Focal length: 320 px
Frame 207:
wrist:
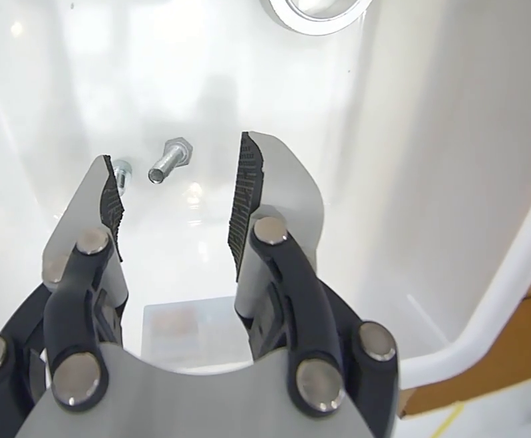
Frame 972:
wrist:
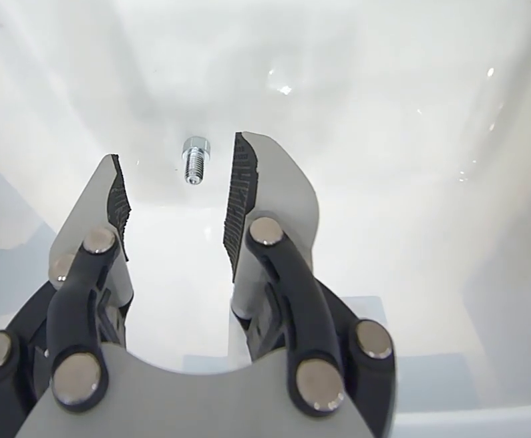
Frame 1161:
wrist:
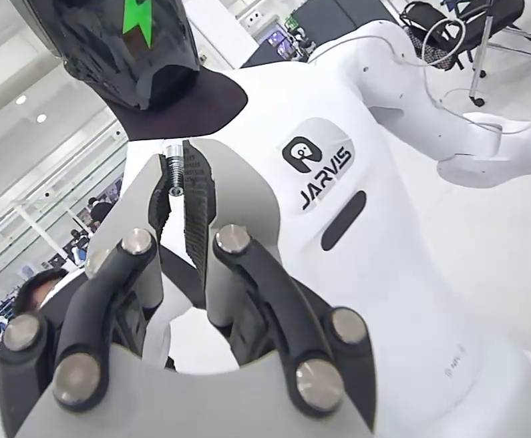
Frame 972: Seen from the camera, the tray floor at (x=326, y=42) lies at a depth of 10.6 cm.
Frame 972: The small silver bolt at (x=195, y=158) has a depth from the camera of 13.4 cm.
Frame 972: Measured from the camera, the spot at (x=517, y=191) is 17.7 cm away.
